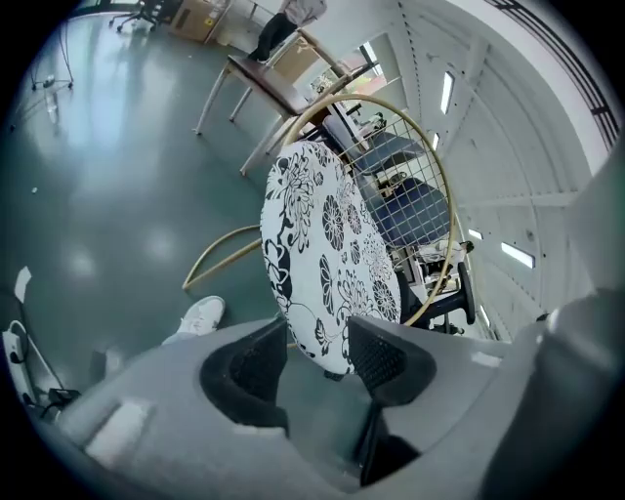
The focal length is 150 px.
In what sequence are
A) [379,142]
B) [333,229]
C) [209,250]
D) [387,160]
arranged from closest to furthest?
[333,229], [209,250], [387,160], [379,142]

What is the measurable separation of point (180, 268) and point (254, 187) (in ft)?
1.624

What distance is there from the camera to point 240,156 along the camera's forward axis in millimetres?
668

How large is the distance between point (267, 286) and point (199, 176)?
533 mm

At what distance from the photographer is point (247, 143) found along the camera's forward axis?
73.1cm

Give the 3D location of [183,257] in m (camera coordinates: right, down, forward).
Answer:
(-0.407, 0.032, 0.370)

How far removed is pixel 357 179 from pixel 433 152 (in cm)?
39.8

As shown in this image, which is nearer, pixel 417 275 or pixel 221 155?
pixel 221 155

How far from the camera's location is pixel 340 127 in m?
0.786

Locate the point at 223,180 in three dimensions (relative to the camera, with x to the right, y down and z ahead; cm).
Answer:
(-40.2, -29.6, 56.1)

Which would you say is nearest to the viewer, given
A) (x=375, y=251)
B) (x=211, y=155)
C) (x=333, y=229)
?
(x=333, y=229)

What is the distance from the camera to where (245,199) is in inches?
24.41

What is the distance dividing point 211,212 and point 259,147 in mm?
342

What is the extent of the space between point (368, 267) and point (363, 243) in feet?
0.185

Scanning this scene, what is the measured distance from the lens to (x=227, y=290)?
0.438 meters

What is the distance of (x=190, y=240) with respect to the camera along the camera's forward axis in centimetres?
40.4

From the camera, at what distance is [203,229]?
17.67 inches

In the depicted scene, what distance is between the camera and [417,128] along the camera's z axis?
0.904ft

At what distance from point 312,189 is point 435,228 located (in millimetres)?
442

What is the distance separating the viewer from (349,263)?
252mm

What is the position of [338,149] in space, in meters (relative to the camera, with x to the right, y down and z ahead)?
(0.131, -0.527, 0.711)

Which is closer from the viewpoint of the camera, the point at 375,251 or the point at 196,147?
the point at 375,251
